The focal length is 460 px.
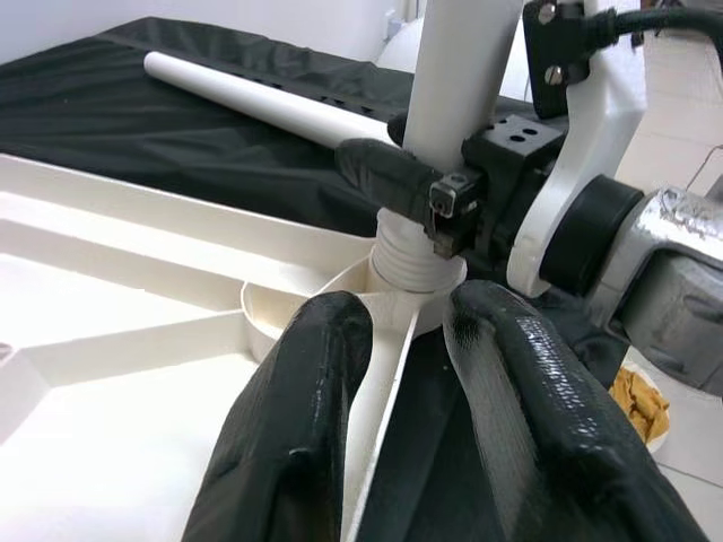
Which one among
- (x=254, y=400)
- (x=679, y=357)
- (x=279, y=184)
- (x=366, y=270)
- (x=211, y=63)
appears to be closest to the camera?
(x=254, y=400)

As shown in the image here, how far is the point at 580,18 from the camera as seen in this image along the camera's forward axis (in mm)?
130

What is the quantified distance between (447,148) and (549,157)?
0.036 m

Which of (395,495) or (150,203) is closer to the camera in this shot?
(395,495)

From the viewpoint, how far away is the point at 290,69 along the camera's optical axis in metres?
0.477

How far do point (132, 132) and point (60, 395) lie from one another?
229 millimetres

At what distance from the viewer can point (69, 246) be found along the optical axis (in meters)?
0.246

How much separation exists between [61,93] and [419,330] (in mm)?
376

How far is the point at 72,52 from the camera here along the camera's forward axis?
45.9 cm

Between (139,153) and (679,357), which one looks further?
(139,153)

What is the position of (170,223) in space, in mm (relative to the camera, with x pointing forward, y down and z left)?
(261, -27, 111)

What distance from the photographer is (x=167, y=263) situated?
23.7cm

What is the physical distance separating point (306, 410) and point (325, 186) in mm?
269

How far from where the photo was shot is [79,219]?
26.4 centimetres

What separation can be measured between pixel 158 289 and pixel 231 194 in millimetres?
87

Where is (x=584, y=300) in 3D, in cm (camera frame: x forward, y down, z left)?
(16.1, 1.0, -7.5)

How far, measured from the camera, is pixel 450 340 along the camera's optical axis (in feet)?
0.334

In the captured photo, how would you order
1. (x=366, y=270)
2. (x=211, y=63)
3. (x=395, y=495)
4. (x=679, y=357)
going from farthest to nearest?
(x=211, y=63) > (x=366, y=270) > (x=395, y=495) > (x=679, y=357)

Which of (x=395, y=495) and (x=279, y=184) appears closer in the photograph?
(x=395, y=495)

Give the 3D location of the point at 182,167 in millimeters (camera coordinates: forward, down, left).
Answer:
(322, -71, 128)

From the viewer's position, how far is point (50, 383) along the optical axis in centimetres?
19.5

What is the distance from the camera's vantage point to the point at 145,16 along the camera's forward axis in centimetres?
57.2

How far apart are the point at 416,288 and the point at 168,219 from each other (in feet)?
0.481
